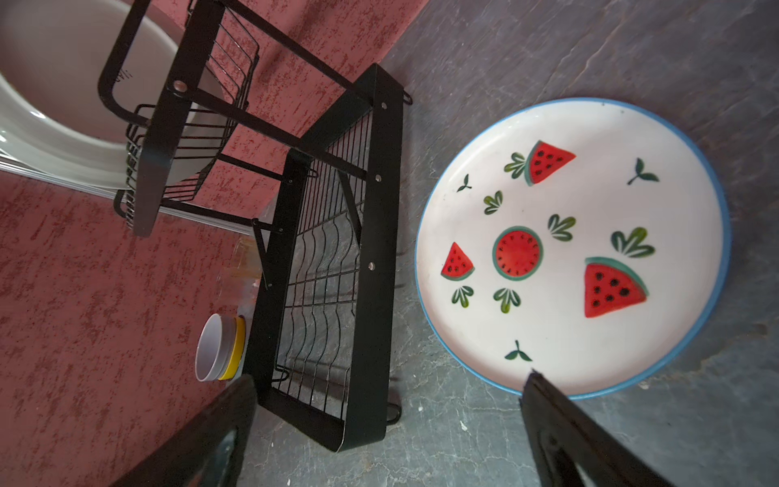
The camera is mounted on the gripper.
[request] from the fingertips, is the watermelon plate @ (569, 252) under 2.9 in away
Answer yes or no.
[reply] no
